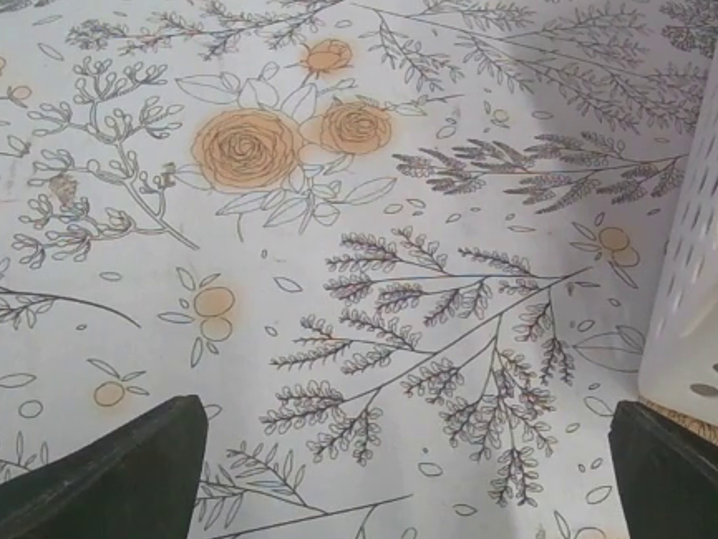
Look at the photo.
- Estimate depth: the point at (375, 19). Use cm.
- It's about 31.0 cm away.
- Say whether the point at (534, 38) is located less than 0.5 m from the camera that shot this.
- yes
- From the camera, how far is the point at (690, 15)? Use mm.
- Somewhere near 314 mm.
